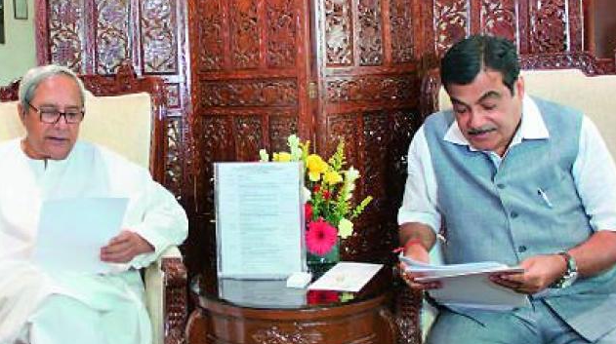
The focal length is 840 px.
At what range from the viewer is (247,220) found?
91.7 inches

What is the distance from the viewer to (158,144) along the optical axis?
258 centimetres

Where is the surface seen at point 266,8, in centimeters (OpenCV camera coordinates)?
(-15, -58, 299)

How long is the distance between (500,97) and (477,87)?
0.06m

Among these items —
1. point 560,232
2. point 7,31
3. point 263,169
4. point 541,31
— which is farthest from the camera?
point 7,31

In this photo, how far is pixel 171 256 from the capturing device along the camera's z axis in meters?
2.16

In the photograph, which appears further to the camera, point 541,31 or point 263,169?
point 541,31

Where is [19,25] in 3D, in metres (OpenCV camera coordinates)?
(-2.67, -1.35, 7.69)

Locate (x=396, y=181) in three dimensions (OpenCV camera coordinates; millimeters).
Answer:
(324, 36, 3081)

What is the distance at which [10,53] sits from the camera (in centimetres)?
745

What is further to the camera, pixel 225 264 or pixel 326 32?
pixel 326 32

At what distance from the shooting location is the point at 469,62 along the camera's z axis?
1841 mm

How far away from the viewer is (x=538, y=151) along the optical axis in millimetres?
1961

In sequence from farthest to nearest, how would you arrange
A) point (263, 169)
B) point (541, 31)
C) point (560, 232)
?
1. point (541, 31)
2. point (263, 169)
3. point (560, 232)

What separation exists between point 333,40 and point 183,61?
21.5 inches

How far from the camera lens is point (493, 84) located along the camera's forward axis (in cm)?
186

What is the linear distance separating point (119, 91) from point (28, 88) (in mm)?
545

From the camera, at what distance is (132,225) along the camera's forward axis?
2230mm

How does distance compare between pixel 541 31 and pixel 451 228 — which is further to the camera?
pixel 541 31

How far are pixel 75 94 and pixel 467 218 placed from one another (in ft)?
3.42

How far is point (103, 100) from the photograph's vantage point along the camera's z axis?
2.59m

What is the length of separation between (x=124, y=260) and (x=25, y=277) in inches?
9.8

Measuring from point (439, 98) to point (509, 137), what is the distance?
1.70ft
